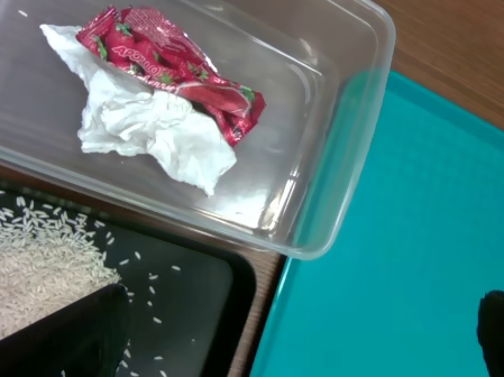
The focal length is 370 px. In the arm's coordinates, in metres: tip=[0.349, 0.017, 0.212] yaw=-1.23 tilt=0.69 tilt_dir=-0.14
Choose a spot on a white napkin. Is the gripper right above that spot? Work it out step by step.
White napkin: at (139, 120)
Spot straight below the gripper: (207, 252)
Error right in the image ~ -0.056 m
Error up in the image ~ 0.094 m
Image right, in the arm's axes = (cos(yaw), sin(yaw)) = (cos(-1.23), sin(-1.23)) = (0.334, -0.942)
Image up, in the arm's axes = (-sin(yaw), cos(yaw)) = (0.942, 0.334)
Move = error right * image right + error up * image up = -0.056 * (0.334, -0.942) + 0.094 * (0.942, 0.334) = (0.070, 0.084) m
Goal = tip + move = (0.349, 0.017) + (0.070, 0.084) = (0.419, 0.101) m
Distance to move = sqrt(0.070**2 + 0.084**2) = 0.109 m
Lined up (within 0.02 m)? 0.109 >= 0.02, so no
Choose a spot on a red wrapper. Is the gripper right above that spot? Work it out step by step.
Red wrapper: at (129, 36)
Spot straight below the gripper: (207, 252)
Error right in the image ~ -0.066 m
Error up in the image ~ 0.151 m
Image right, in the arm's axes = (cos(yaw), sin(yaw)) = (cos(-1.23), sin(-1.23)) = (0.334, -0.942)
Image up, in the arm's axes = (-sin(yaw), cos(yaw)) = (0.942, 0.334)
Move = error right * image right + error up * image up = -0.066 * (0.334, -0.942) + 0.151 * (0.942, 0.334) = (0.120, 0.113) m
Goal = tip + move = (0.349, 0.017) + (0.120, 0.113) = (0.469, 0.130) m
Distance to move = sqrt(0.120**2 + 0.113**2) = 0.165 m
Lined up (within 0.02 m)? 0.165 >= 0.02, so no
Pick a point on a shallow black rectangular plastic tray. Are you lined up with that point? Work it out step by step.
Shallow black rectangular plastic tray: at (201, 300)
Spot straight below the gripper: (207, 252)
Error right in the image ~ -0.004 m
Error up in the image ~ -0.037 m
Image right, in the arm's axes = (cos(yaw), sin(yaw)) = (cos(-1.23), sin(-1.23)) = (0.334, -0.942)
Image up, in the arm's axes = (-sin(yaw), cos(yaw)) = (0.942, 0.334)
Move = error right * image right + error up * image up = -0.004 * (0.334, -0.942) + (-0.037) * (0.942, 0.334) = (-0.036, -0.009) m
Goal = tip + move = (0.349, 0.017) + (-0.036, -0.009) = (0.313, 0.008) m
Distance to move = sqrt((-0.036)**2 + (-0.009)**2) = 0.037 m
Lined up (within 0.02 m)? 0.037 >= 0.02, so no
